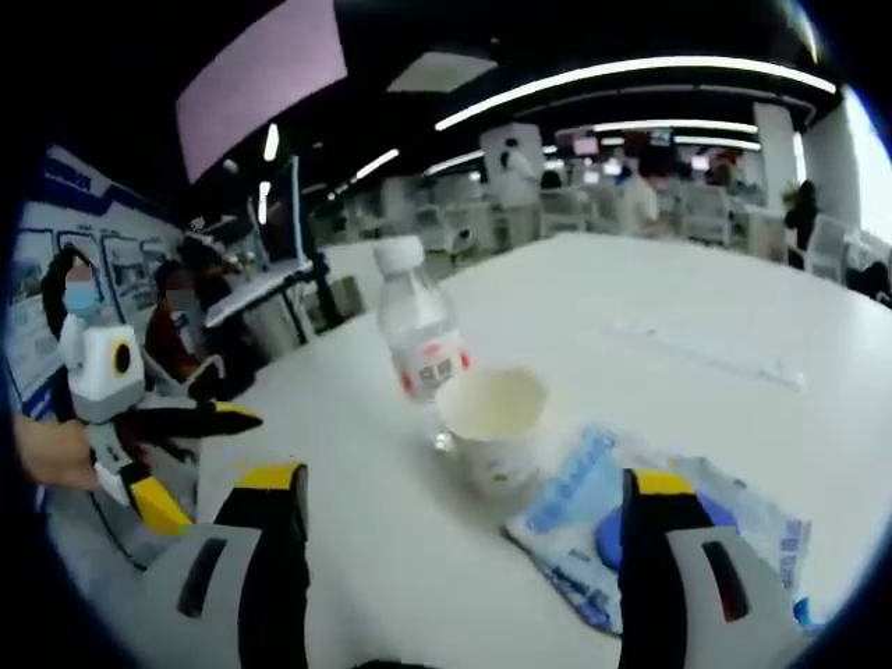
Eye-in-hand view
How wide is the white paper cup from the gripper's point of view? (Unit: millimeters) 57
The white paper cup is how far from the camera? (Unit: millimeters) 181
